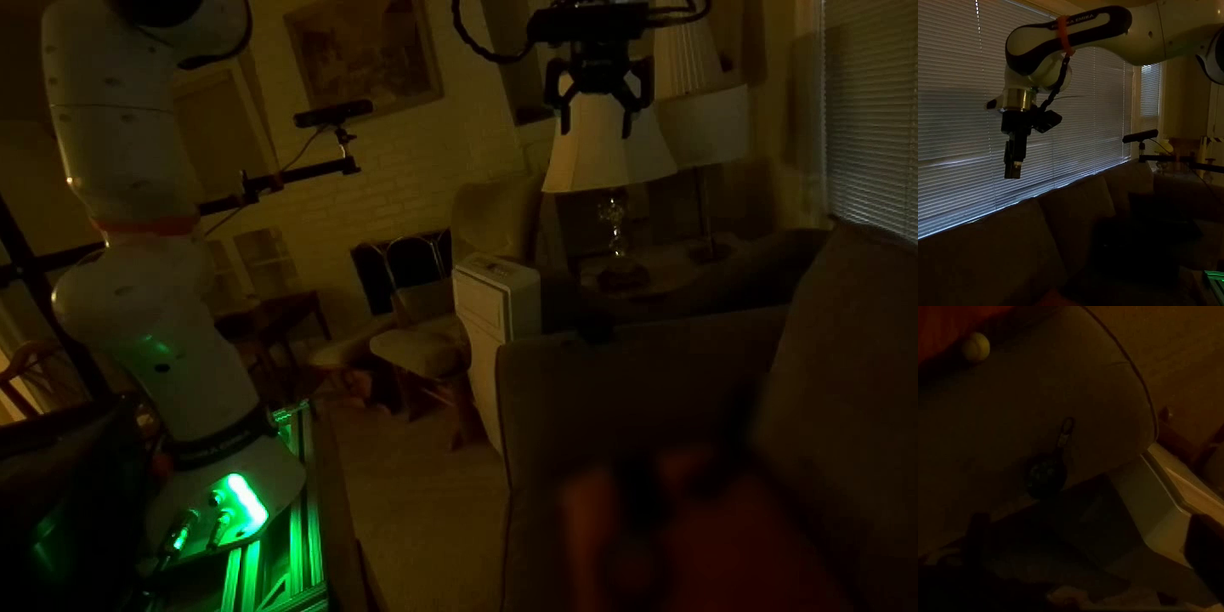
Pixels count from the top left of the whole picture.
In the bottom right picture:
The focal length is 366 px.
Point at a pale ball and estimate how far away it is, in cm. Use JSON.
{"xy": [976, 347], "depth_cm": 76.4}
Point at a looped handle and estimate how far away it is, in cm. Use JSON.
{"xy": [1067, 428], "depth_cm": 70.1}
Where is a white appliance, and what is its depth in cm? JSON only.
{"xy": [1154, 506], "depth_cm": 79.9}
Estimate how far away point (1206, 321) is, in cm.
140.8
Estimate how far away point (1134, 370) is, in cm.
74.6
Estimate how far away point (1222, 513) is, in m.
0.91
